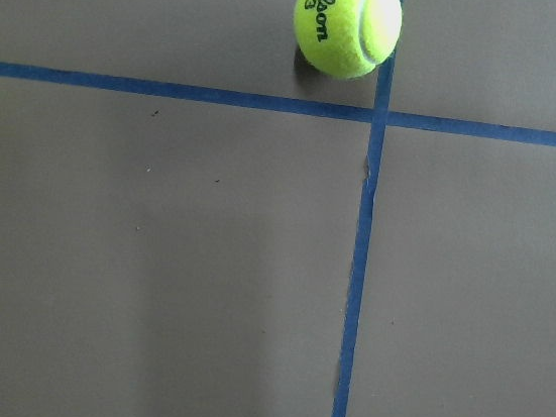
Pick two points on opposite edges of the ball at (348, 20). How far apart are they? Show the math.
Actual span ≈ 6.4 cm
Endpoints: (294, 20), (401, 20)
Span in the image = 401 − 294 = 107 px
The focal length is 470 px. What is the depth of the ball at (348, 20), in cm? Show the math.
Depth = focal length × actual span / span in the image = 470 × 6.4 / 107 = 28.1 cm
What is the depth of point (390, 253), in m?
0.339
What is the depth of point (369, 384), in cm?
34.6
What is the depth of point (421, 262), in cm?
33.9
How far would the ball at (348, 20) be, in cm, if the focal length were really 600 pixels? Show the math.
Depth = focal length × actual span / span in the image = 600 × 6.4 / 107 = 35.9 cm
